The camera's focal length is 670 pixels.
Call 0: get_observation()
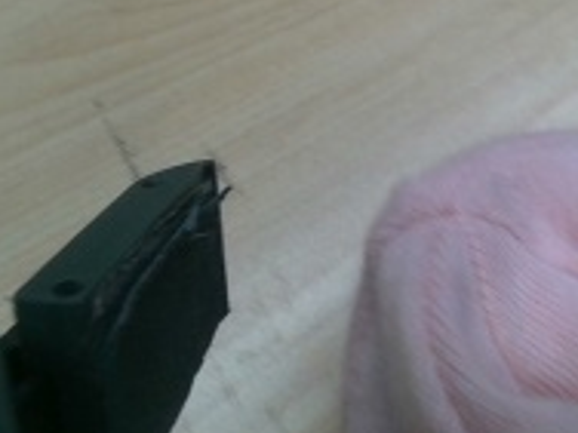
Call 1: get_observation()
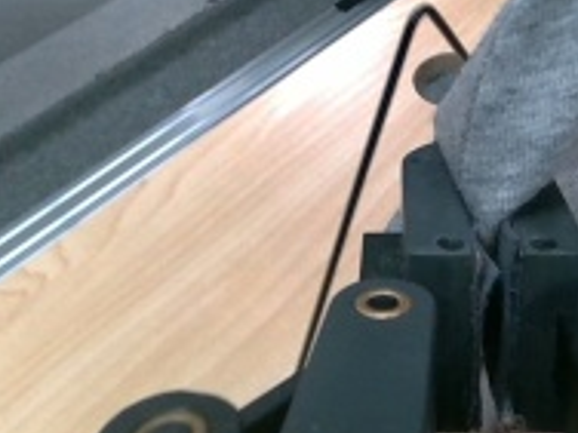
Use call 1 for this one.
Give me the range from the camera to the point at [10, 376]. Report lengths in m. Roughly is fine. 0.35m
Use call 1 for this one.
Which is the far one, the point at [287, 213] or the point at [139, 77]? The point at [139, 77]
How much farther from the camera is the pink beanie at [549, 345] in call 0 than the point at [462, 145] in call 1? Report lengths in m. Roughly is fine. 0.05m
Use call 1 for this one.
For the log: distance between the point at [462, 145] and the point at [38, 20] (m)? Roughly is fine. 1.58m
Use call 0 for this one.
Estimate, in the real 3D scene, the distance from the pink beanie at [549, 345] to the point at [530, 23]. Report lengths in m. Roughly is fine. 0.10m
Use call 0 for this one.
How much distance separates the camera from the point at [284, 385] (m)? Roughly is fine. 0.17m
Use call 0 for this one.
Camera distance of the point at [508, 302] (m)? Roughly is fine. 0.14m
